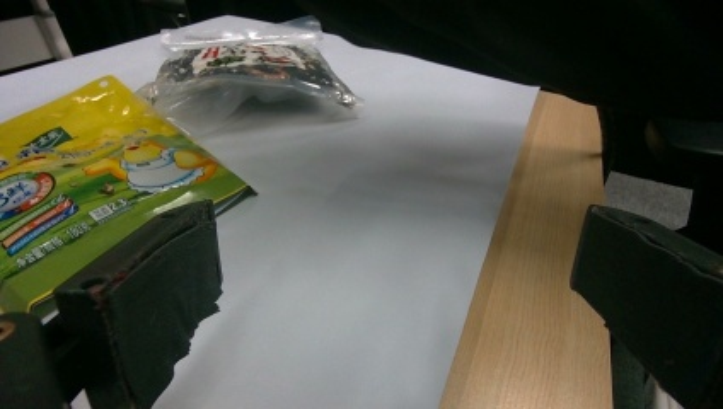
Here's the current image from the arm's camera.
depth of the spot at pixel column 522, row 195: 30.0 cm
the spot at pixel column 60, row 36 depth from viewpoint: 142.7 cm
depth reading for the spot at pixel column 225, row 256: 20.7 cm
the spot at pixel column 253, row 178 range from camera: 26.4 cm
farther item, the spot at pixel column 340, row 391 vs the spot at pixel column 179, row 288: the spot at pixel column 340, row 391
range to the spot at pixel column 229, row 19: 58.5 cm
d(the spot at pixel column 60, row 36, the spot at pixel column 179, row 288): 189.0 cm
